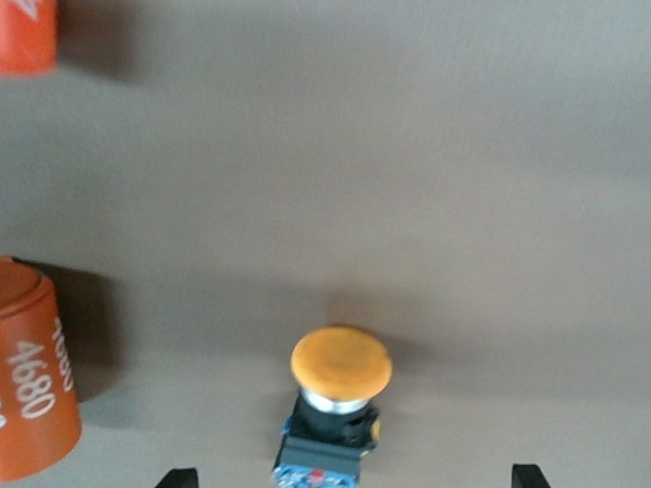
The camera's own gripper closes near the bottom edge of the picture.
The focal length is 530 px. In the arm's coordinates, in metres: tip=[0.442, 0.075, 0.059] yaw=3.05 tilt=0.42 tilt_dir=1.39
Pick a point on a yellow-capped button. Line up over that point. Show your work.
Yellow-capped button: at (337, 361)
Where the gripper would land: (367, 395)
Error right in the image ~ -0.011 m
Error up in the image ~ 0.009 m
Image right, in the arm's axes = (cos(yaw), sin(yaw)) = (cos(3.05), sin(3.05)) = (-0.996, 0.091)
Image up, in the arm's axes = (-sin(yaw), cos(yaw)) = (-0.091, -0.996)
Move = error right * image right + error up * image up = -0.011 * (-0.996, 0.091) + 0.009 * (-0.091, -0.996) = (0.010, -0.010) m
New position = tip + move = (0.442, 0.075) + (0.010, -0.010) = (0.452, 0.065) m
Length of the move = sqrt(0.010**2 + (-0.010)**2) = 0.014 m
Lined up before the move (within 0.02 m)? 0.014 < 0.02, so yes
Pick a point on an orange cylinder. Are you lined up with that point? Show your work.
Orange cylinder: at (15, 421)
Where the gripper would land: (367, 395)
Error right in the image ~ -0.136 m
Error up in the image ~ -0.009 m
Image right, in the arm's axes = (cos(yaw), sin(yaw)) = (cos(3.05), sin(3.05)) = (-0.996, 0.091)
Image up, in the arm's axes = (-sin(yaw), cos(yaw)) = (-0.091, -0.996)
Move = error right * image right + error up * image up = -0.136 * (-0.996, 0.091) + (-0.009) * (-0.091, -0.996) = (0.136, -0.003) m
New position = tip + move = (0.442, 0.075) + (0.136, -0.003) = (0.578, 0.072) m
Length of the move = sqrt(0.136**2 + (-0.003)**2) = 0.136 m
Lined up (within 0.02 m)? 0.136 >= 0.02, so no
